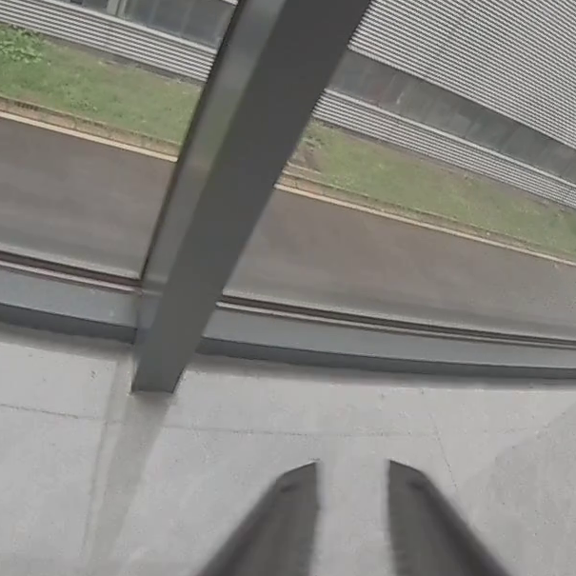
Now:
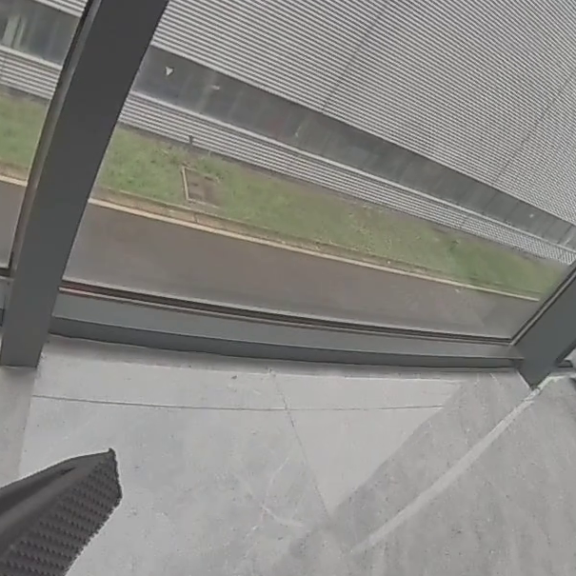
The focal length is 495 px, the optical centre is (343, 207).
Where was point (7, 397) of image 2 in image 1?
[141, 429]
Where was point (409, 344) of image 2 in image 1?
[553, 355]
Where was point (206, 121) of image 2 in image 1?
[379, 122]
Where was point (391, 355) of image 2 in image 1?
[536, 368]
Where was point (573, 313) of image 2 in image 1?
out of view
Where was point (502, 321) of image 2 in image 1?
out of view
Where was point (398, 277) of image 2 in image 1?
[555, 288]
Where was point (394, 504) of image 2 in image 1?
[542, 538]
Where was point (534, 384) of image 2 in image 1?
out of view
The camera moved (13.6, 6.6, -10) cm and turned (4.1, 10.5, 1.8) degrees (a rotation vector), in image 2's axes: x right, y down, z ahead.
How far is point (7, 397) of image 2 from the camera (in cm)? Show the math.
In image 1: (141, 429)
Lens distortion: too large to triangulate
Depth ≈ 63.1 cm
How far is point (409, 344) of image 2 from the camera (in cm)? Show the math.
In image 1: (553, 355)
Lens distortion: too large to triangulate
Depth ≈ 124.5 cm
